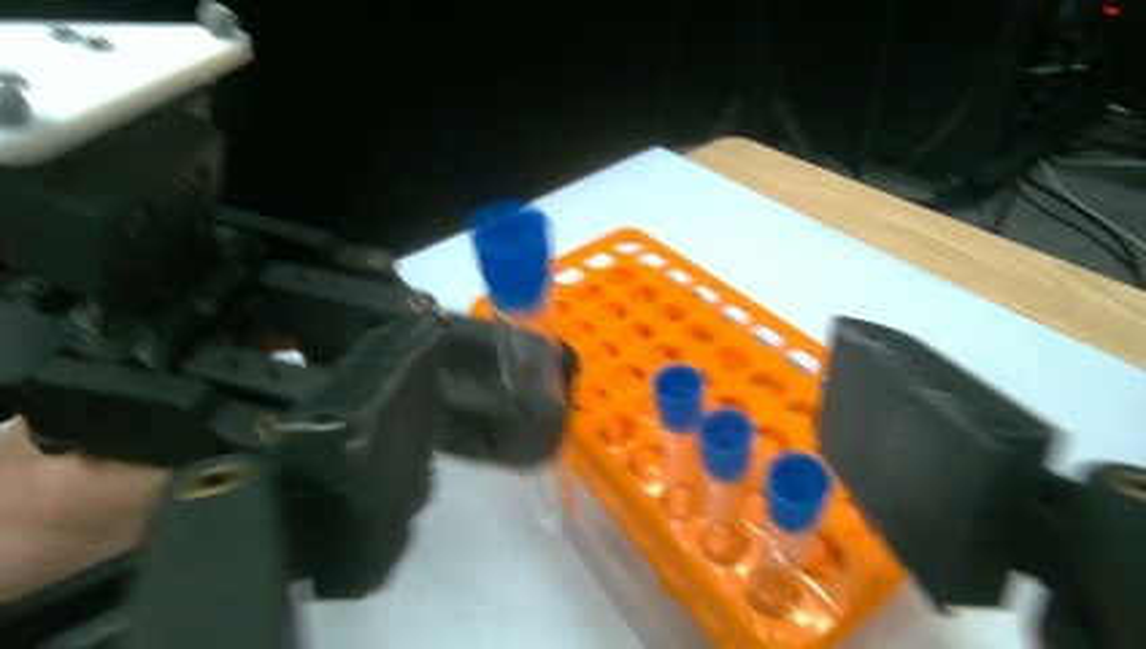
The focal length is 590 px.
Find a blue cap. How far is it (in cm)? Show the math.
Position in the image: (798, 488)
Opposite edges: (797, 452), (797, 531)
Apparent size = 531 − 452 = 79 px
Actual size ≈ 2.1 cm
Depth = focal length × actual size / apparent size = 590 × 2.1 / 79 = 15.7 cm
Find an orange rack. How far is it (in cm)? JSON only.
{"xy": [647, 315], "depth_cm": 31.6}
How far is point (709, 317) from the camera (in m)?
0.306
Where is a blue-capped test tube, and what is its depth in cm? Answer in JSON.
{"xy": [679, 382], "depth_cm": 18.4}
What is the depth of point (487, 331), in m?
0.159
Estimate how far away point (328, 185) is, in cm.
99.4
